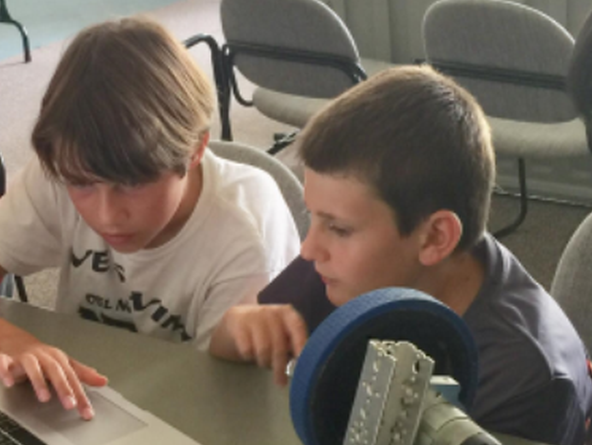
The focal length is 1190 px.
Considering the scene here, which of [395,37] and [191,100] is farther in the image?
[395,37]

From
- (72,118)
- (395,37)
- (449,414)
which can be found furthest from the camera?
(395,37)

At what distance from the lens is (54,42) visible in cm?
560

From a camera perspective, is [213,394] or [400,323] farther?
[213,394]

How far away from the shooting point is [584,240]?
5.12ft

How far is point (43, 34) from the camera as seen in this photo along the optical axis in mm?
5750

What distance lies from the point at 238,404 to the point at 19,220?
0.50m

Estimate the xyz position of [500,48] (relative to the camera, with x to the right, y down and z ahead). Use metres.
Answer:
(0.45, -0.38, 2.73)

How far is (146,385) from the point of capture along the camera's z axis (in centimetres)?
129

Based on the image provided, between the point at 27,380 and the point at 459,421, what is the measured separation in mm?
721

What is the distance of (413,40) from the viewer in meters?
3.28

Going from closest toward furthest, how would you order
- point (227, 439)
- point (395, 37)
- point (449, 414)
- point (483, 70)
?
point (449, 414) → point (227, 439) → point (483, 70) → point (395, 37)

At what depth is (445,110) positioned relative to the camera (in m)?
1.38

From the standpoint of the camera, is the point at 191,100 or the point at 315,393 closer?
the point at 315,393

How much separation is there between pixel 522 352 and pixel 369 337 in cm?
52

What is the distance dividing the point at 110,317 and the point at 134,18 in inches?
15.8

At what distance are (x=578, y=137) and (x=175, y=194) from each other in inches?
61.1

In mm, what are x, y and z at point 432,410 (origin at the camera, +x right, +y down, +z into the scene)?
(78, 108, 682)

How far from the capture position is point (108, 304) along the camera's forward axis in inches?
63.8

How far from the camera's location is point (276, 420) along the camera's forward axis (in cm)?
120

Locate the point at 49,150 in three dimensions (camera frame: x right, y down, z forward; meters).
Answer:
(-0.30, -0.09, 1.43)

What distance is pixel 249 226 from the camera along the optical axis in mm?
1545

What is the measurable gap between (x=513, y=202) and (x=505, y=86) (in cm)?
83
